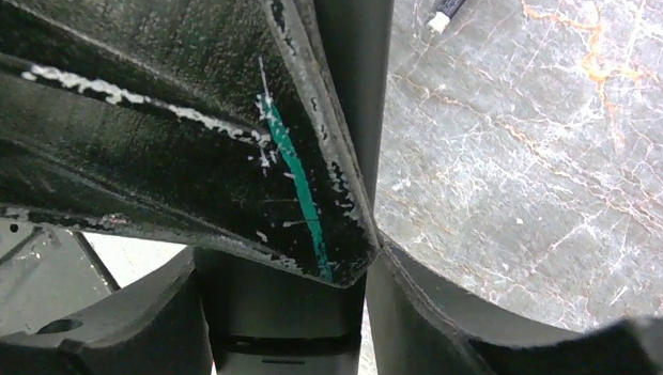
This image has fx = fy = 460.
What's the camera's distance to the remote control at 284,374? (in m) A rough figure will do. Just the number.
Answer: 0.11
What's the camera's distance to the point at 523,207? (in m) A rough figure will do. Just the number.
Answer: 0.26
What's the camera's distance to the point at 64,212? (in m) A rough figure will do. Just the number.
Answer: 0.07
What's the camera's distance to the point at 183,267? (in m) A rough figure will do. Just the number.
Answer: 0.10
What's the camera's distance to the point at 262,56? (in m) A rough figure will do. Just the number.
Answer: 0.06
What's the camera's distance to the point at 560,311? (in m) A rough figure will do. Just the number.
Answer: 0.26
